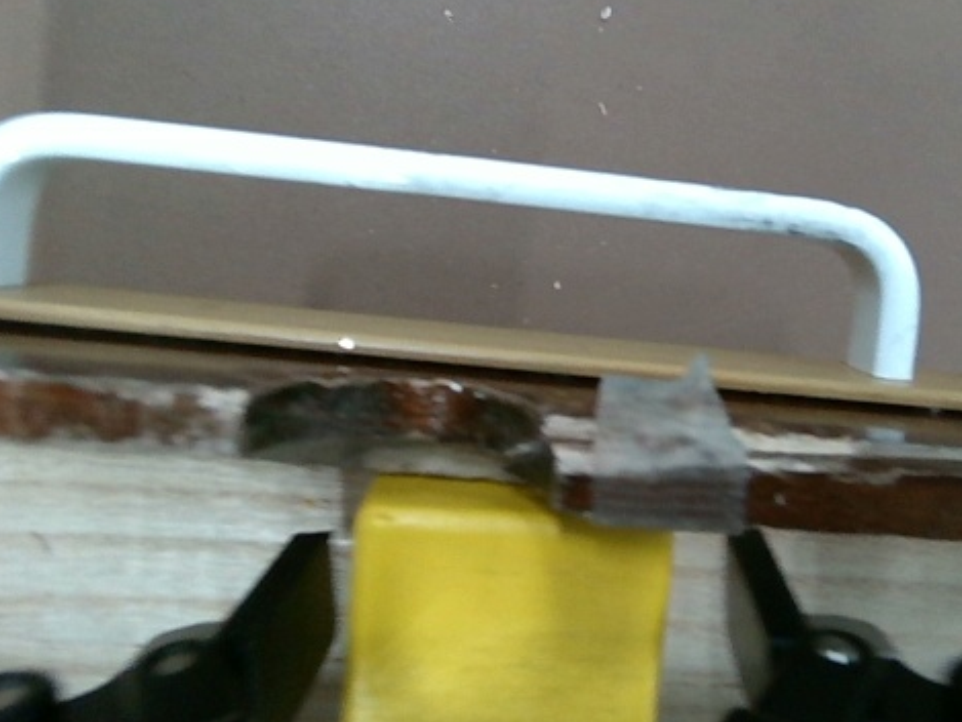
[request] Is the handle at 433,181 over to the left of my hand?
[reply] yep
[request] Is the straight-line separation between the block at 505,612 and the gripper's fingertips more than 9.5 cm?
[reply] nope
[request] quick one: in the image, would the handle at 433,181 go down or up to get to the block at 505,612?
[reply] down
